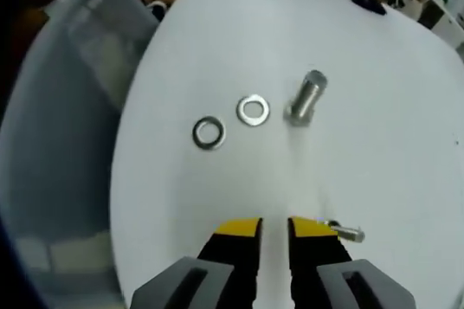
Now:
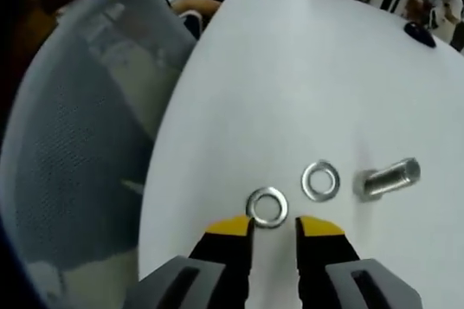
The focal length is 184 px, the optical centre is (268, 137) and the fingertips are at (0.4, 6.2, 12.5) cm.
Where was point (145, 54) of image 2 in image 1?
[118, 40]
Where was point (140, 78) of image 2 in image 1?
[113, 63]
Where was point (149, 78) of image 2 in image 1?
[120, 62]
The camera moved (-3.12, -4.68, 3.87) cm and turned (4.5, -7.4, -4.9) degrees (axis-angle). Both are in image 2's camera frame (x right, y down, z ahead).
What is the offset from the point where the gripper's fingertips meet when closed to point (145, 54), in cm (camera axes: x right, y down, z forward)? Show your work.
Same point in image 1: (118, 40)
Lens distortion: too large to triangulate
Estimated depth ≈ 17.4 cm
Right of the camera ≈ -15.4 cm
Down from the camera ≈ -10.4 cm
From the fingertips = (right, down, depth) − fingertips = (-15.4, -10.4, 17.4) − (0.4, 6.2, 12.5) = (-15.8, -16.6, 4.9) cm
If I closed now, would that point be between the fingertips? no
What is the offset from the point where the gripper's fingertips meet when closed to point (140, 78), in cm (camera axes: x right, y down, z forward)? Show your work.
Same point in image 1: (113, 63)
Lens distortion: too large to triangulate
Estimated depth ≈ 17.3 cm
Right of the camera ≈ -15.4 cm
Down from the camera ≈ -7.1 cm
From the fingertips = (right, down, depth) − fingertips = (-15.4, -7.1, 17.3) − (0.4, 6.2, 12.5) = (-15.8, -13.3, 4.8) cm
If I closed now, would that point be between the fingertips? no
